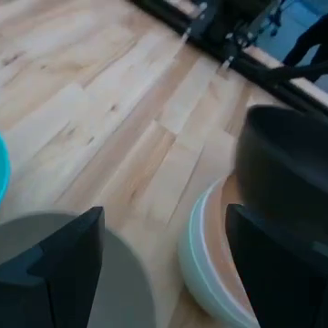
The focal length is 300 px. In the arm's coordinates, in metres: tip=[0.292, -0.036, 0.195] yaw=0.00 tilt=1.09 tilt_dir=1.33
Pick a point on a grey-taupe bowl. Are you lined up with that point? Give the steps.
Grey-taupe bowl: at (122, 288)
Going straight down, the gripper lands at: (52, 324)
Offset right in the image ≈ 0.043 m
Offset up in the image ≈ 0.021 m
Image right, in the arm's axes = (cos(yaw), sin(yaw)) = (cos(0.00), sin(0.00)) = (1.000, 0.000)
Image up, in the arm's axes = (-sin(yaw), cos(yaw)) = (0.000, 1.000)
Move = offset right × image right + offset up × image up = 0.043 × (1.000, 0.000) + 0.021 × (0.000, 1.000) = (0.043, 0.021) m
Goal = tip + move = (0.292, -0.036) + (0.043, 0.021) = (0.335, -0.015) m
Length of the move = √(0.043² + 0.021²) = 0.048 m
Lined up (within 0.02 m)? 0.048 ≥ 0.02, so no
